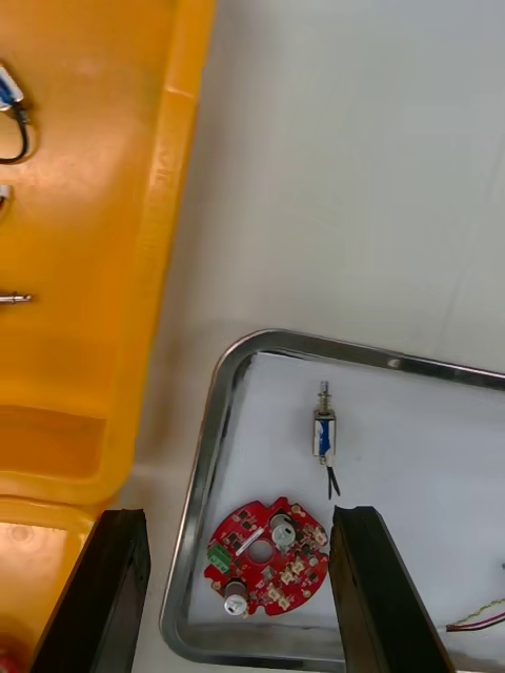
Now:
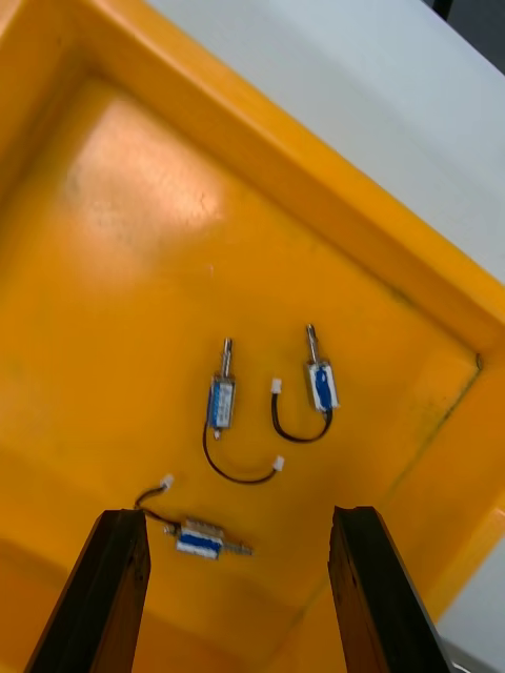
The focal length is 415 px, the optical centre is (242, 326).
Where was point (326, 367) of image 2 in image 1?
out of view
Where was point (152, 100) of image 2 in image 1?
out of view
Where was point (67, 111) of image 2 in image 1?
out of view
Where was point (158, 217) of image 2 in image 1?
out of view
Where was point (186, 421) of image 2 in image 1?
out of view
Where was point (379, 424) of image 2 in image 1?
[98, 113]
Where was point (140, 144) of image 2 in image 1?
out of view
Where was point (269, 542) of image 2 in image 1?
[49, 284]
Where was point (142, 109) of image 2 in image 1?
out of view
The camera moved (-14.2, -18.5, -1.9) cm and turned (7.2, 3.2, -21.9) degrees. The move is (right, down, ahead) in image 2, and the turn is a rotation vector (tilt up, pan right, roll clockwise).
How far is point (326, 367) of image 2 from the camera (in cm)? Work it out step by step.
In image 1: out of view, so can't triangulate
Depth by eye ≈ 25.1 cm
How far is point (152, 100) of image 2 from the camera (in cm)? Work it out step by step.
In image 1: out of view, so can't triangulate
Depth by eye ≈ 22.3 cm
